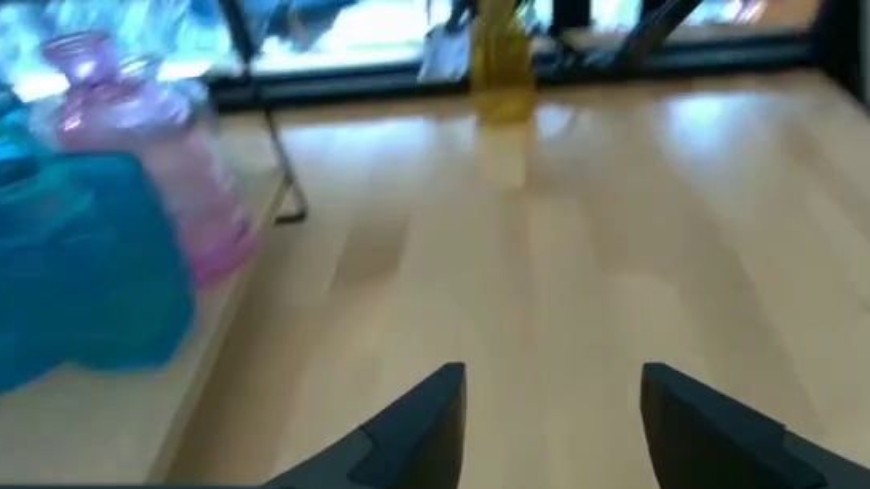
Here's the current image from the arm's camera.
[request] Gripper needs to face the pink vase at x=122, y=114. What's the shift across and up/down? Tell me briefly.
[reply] Correction is 0.195 m to the left and 0.052 m up.
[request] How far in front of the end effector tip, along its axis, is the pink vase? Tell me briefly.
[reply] The pink vase: 0.164 m.
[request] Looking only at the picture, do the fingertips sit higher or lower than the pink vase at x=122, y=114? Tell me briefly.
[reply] The fingertips are lower in the picture.
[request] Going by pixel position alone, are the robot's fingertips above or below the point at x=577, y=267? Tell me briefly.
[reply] The robot's fingertips appear below the point at x=577, y=267 in the image.
